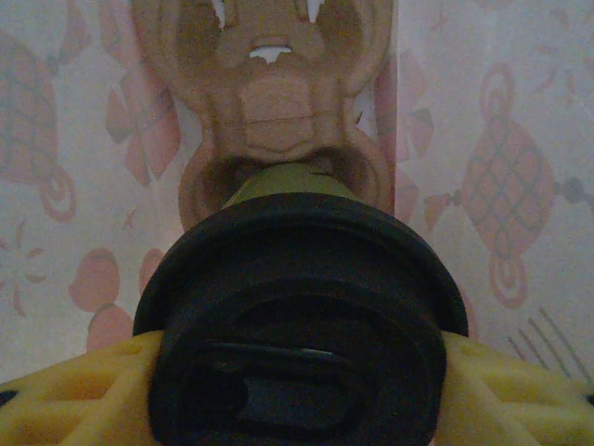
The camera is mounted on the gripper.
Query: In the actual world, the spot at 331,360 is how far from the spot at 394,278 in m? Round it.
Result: Looks like 0.02 m.
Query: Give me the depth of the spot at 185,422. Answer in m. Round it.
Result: 0.08 m, roughly.
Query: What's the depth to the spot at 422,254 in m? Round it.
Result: Maybe 0.08 m.
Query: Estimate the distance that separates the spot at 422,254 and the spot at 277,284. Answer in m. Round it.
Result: They're about 0.04 m apart.
